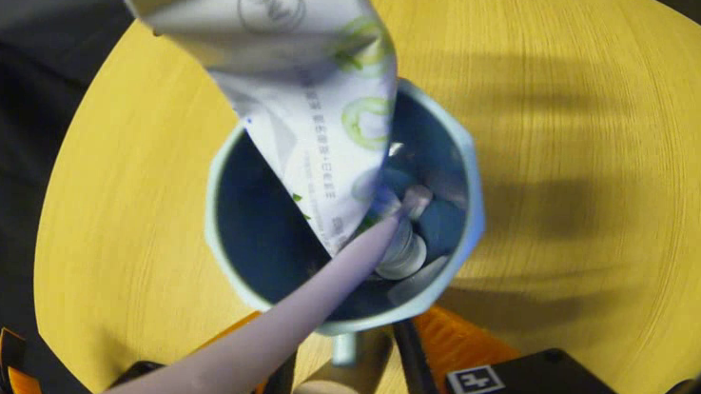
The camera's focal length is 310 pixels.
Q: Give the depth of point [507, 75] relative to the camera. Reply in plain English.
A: 17.1 centimeters.
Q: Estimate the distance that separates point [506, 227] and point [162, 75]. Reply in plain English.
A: Best guess: 32.4 centimeters.
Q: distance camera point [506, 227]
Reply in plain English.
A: Depth: 16.1 centimeters.
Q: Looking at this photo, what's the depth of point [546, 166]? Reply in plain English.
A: Somewhere near 15.9 centimeters.
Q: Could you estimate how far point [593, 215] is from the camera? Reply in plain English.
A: The depth is 14.7 centimeters.
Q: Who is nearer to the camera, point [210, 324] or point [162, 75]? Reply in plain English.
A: Point [210, 324] is nearer.
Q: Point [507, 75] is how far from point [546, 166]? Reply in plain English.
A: It comes to 7.3 centimeters.
